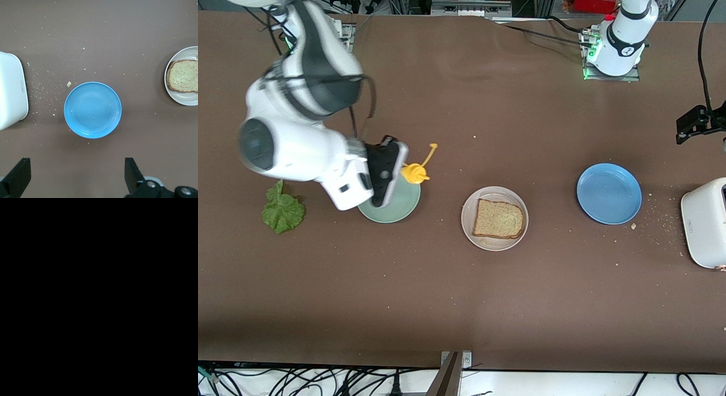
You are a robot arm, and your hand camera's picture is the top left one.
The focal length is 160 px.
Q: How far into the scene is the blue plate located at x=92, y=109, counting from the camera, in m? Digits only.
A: 0.563
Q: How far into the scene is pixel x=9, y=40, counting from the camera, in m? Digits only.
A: 0.518
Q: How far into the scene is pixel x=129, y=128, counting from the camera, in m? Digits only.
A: 0.588
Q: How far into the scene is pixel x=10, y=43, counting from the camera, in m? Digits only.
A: 0.520
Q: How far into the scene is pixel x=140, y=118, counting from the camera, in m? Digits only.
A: 0.585
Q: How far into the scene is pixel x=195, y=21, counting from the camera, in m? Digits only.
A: 0.555
